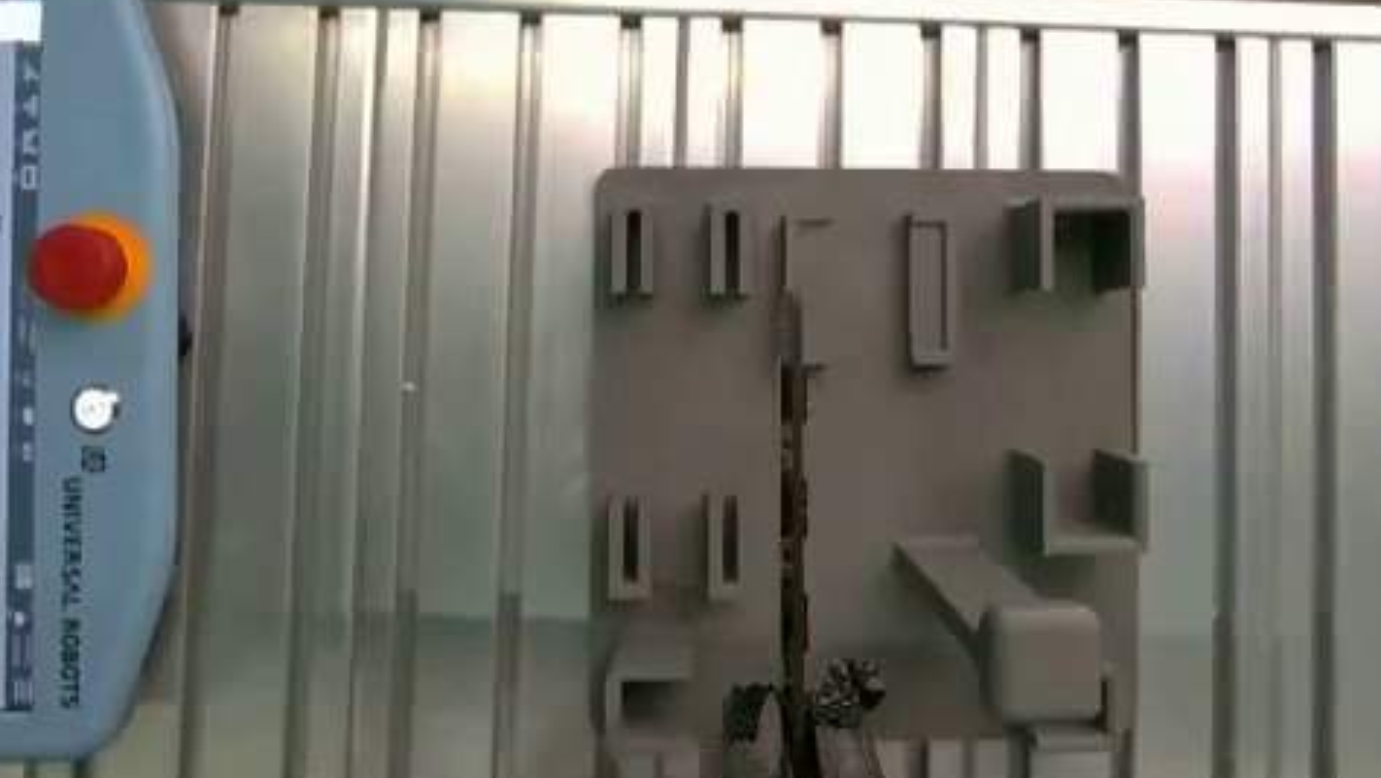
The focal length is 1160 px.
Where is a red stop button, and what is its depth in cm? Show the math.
Pixel: (77, 260)
Opposite edges: (78, 222), (78, 310)
Apparent span = 310 - 222 = 88 px
Actual span ≈ 2.9 cm
Distance from the camera = focal length × actual span / apparent span = 1160 × 2.9 / 88 = 38.2 cm
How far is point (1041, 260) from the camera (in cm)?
41.0
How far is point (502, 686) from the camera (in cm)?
43.9
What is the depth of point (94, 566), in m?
0.397
